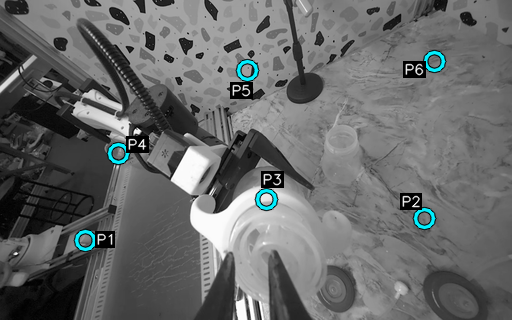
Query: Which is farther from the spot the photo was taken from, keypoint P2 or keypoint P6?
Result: Keypoint P6.
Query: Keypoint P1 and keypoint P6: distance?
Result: Approx. 1228 mm.
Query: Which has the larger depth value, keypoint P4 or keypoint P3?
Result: Keypoint P4.
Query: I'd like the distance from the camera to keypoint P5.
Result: Approx. 635 mm.
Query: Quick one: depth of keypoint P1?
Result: Approx. 665 mm.
